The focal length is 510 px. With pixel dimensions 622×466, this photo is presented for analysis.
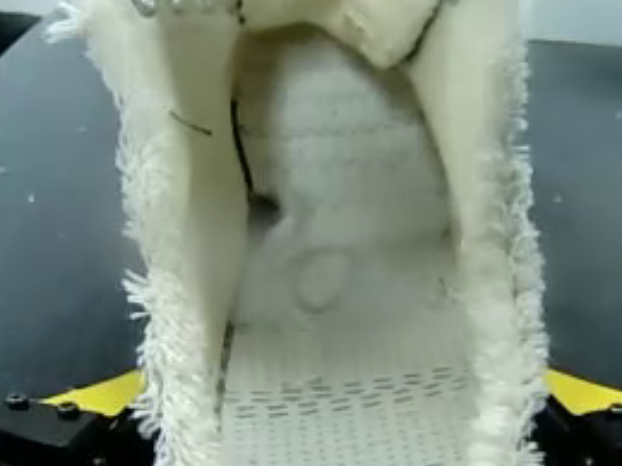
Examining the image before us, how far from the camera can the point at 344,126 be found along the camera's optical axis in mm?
163

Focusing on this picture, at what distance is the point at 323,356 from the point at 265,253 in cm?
3.9

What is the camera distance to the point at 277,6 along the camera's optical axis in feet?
0.520

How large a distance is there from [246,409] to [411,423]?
3.8cm

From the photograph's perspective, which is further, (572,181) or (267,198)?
(572,181)

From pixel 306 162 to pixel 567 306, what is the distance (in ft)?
0.316

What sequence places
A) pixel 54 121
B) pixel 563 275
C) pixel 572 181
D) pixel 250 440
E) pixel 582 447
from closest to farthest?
pixel 582 447
pixel 250 440
pixel 563 275
pixel 572 181
pixel 54 121

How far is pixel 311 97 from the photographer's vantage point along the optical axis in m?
0.165

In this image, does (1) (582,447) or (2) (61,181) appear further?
(2) (61,181)

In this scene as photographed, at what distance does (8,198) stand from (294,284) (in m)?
0.136

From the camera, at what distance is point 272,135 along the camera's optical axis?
166 mm

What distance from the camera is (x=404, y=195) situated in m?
0.157

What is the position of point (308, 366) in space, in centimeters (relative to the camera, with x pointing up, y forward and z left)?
(-3.2, 12.1, 0.1)

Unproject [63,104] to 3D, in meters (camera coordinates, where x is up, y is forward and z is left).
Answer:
(0.067, 0.246, 0.135)

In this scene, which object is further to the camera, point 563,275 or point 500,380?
point 563,275

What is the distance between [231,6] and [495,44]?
0.099 metres

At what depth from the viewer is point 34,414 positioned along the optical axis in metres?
0.074

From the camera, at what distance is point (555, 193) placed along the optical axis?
18.3 cm

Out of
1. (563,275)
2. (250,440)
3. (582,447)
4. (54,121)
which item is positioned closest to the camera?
(582,447)

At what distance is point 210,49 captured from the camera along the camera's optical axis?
141mm

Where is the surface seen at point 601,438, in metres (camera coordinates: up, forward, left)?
(-0.033, 0.065, -0.044)

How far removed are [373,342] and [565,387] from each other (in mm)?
50

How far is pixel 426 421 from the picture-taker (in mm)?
107
